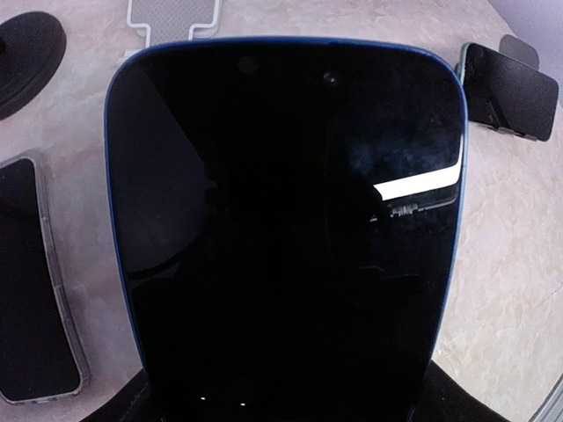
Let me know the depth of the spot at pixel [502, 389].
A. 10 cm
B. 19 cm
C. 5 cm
B.
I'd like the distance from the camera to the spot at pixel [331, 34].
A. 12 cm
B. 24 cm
B.
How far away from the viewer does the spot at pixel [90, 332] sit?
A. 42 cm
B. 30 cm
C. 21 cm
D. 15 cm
D.
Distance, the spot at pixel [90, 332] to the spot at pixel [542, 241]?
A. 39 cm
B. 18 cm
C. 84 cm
A.
